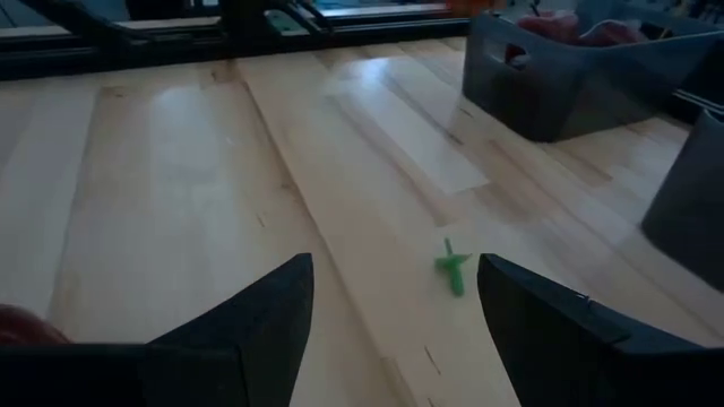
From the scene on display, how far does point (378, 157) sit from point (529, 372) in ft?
0.726

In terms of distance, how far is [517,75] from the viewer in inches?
12.06

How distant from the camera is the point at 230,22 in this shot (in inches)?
16.27

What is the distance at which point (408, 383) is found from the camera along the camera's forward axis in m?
0.158

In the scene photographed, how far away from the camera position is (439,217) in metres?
0.238

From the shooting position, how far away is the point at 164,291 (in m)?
0.186

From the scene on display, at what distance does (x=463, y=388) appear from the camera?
0.516ft

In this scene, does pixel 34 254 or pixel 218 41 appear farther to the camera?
pixel 218 41

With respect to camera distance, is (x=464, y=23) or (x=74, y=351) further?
(x=464, y=23)

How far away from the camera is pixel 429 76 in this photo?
0.414 meters

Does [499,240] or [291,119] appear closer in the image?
[499,240]

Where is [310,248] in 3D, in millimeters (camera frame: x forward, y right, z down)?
(213, -32, 24)

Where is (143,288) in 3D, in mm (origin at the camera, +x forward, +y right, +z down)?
(186, -113, 42)

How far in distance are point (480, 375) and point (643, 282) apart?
0.120 m

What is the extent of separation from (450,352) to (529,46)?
0.242 metres

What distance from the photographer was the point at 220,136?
0.297 m

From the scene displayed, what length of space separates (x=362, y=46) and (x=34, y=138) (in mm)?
355

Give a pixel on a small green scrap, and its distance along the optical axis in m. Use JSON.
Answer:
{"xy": [454, 273], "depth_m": 0.203}
